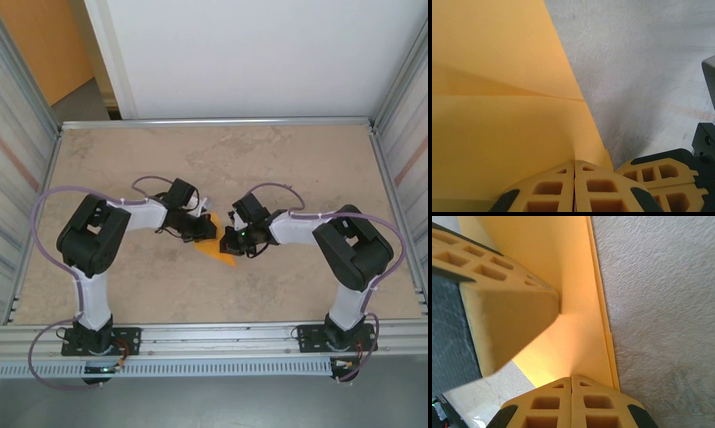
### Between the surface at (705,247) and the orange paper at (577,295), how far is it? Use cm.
approximately 4.4 cm

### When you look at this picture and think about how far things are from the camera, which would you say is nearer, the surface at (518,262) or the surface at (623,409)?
the surface at (623,409)

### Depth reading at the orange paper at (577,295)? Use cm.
approximately 7.4 cm

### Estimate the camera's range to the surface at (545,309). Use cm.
approximately 7.3 cm

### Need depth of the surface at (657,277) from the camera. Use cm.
approximately 5.5 cm

